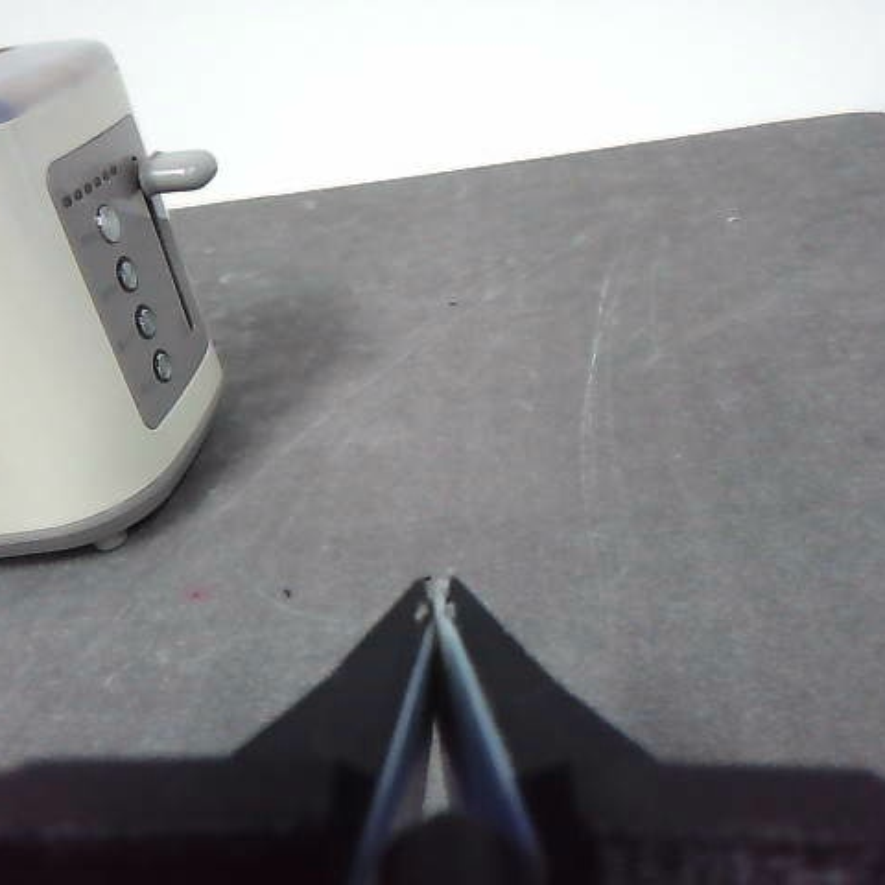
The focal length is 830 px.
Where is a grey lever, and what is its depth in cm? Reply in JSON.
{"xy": [170, 170], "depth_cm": 34.3}
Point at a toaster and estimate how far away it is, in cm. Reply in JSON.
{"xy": [30, 377], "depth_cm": 30.5}
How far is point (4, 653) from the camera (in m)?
0.316
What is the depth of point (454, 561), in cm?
32.3
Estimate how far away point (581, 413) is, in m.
0.395
